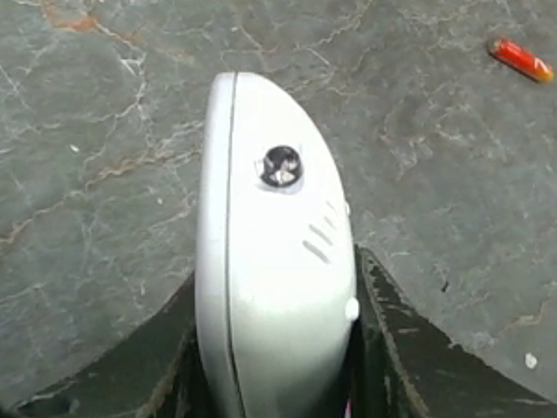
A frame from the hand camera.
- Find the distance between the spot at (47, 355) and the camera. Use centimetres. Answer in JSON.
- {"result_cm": 18.5}
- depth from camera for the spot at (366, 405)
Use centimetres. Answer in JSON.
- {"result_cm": 10.8}
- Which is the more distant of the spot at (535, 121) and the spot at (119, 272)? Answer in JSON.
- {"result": "spot at (535, 121)"}
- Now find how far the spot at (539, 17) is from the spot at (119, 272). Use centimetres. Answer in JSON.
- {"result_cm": 32.6}
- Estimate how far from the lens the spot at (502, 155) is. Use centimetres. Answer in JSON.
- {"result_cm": 34.3}
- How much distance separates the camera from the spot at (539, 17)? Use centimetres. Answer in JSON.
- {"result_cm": 42.6}
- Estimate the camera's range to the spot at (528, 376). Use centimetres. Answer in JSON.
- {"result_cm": 29.2}
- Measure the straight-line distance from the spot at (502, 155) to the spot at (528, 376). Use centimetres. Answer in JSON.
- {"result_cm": 10.7}
